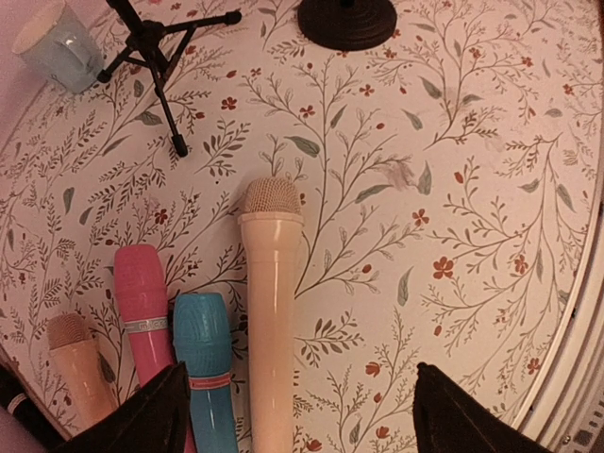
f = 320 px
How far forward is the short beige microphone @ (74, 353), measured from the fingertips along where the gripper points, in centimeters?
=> 8.2
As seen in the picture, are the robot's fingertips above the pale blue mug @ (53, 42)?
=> Nope
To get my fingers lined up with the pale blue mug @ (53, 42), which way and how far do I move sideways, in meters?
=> left: 0.264
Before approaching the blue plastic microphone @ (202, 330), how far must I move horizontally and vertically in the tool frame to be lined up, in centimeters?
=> left: 6.8, down: 7.2
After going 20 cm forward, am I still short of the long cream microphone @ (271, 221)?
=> Nope
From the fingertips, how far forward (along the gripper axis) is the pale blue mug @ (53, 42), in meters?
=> 0.233
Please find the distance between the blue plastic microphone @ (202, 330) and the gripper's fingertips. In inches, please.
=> 5.4
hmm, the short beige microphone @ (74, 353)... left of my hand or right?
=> left
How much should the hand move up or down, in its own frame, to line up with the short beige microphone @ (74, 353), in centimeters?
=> down: 10.7
